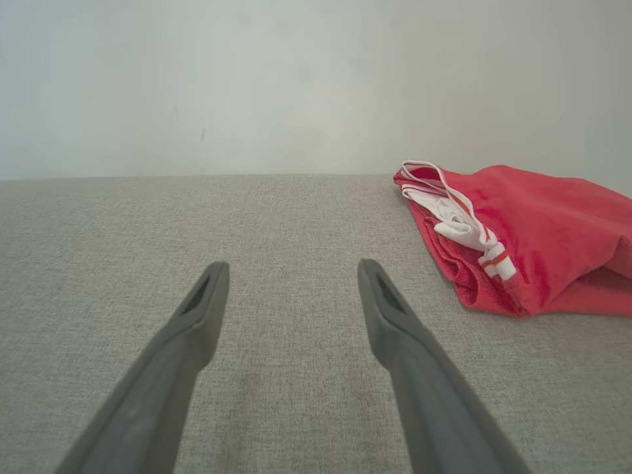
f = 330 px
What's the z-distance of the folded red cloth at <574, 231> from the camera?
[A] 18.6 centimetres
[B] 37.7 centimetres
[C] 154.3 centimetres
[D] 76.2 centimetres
A
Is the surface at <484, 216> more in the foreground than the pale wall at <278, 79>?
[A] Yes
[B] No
A
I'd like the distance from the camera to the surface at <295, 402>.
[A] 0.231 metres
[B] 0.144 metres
B
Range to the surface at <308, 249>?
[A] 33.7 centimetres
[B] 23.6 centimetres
B
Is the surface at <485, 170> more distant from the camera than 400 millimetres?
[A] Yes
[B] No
B
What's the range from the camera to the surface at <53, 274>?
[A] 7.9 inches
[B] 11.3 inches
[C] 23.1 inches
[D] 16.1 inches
A
